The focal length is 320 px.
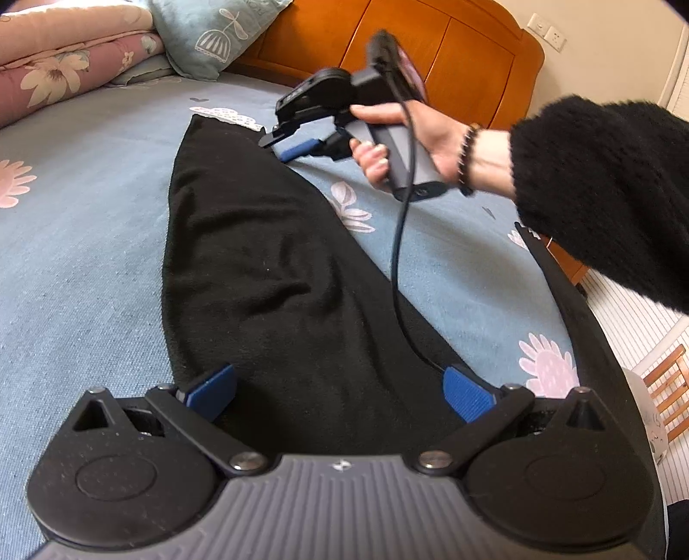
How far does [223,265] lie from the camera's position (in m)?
0.196

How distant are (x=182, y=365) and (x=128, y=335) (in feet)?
0.113

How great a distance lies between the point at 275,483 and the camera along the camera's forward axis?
0.052 meters

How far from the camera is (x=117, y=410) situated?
6.9 centimetres

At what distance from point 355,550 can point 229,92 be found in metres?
0.727

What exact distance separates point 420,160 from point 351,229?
92 millimetres

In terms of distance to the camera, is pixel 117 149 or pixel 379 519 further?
pixel 117 149

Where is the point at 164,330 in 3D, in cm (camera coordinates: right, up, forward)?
(-9.1, -2.1, 14.5)

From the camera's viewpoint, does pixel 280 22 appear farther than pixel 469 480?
Yes

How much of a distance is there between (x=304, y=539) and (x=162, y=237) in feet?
0.681

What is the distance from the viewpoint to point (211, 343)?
0.151m

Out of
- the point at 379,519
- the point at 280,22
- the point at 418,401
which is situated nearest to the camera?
the point at 379,519

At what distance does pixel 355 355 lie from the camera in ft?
0.601

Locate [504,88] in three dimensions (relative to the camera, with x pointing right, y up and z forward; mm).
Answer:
(522, 642, 785)

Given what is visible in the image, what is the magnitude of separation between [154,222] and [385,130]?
0.678 feet

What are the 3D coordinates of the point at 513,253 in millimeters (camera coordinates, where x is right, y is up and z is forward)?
(273, 56, 457)

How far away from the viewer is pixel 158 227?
0.197m

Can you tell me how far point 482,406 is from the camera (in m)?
0.097

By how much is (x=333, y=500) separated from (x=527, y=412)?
0.064 metres

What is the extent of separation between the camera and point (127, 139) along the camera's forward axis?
0.272m

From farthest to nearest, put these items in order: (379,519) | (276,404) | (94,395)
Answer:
1. (276,404)
2. (94,395)
3. (379,519)

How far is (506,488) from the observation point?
0.045 metres

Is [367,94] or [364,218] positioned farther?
[364,218]
